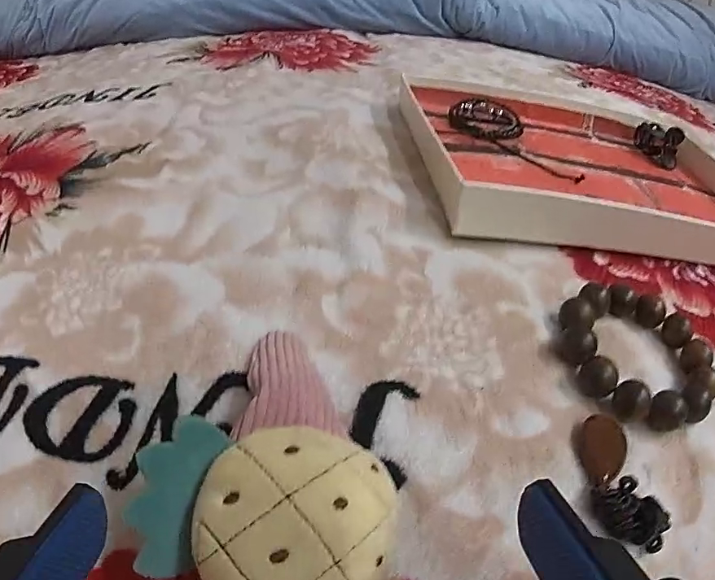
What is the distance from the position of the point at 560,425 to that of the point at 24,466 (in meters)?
0.22

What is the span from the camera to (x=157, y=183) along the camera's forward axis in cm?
32.2

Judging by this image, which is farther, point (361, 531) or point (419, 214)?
point (419, 214)

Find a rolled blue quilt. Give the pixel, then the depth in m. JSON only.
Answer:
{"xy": [392, 5], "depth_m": 0.758}

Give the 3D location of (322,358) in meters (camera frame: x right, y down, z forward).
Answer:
(-0.015, 0.029, 0.213)

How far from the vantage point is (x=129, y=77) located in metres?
0.56

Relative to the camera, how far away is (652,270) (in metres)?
0.30

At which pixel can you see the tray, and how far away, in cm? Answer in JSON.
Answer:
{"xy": [620, 228], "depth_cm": 28.6}

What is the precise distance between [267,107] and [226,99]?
0.177 ft

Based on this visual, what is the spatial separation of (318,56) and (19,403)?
0.58m

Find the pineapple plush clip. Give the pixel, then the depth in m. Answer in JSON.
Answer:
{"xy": [298, 534], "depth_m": 0.115}

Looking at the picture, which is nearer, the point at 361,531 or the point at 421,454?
the point at 361,531

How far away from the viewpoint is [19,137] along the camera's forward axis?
40.7cm

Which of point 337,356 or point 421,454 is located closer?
point 421,454

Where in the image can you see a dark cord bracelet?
[485, 116]

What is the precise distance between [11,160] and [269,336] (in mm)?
330

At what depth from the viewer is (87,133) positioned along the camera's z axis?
0.40 metres

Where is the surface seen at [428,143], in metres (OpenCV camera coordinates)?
(0.050, -0.102, 0.338)

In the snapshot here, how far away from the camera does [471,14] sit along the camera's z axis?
76.4cm

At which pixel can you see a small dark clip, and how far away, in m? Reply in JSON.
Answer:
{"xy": [658, 141], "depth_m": 0.440}

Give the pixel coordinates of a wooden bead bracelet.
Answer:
(640, 356)

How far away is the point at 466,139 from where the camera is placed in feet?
1.35

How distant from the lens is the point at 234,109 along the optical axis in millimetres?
445
